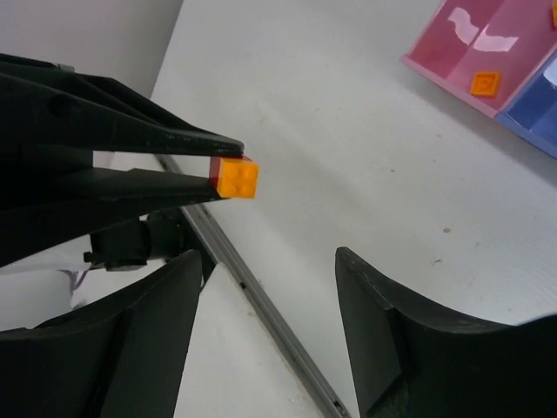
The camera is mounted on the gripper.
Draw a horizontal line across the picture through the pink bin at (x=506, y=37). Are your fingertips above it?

No.

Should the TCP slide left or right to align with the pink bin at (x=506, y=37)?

I'd say right.

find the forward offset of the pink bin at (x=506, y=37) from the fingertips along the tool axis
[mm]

The pink bin at (x=506, y=37): 174 millimetres.

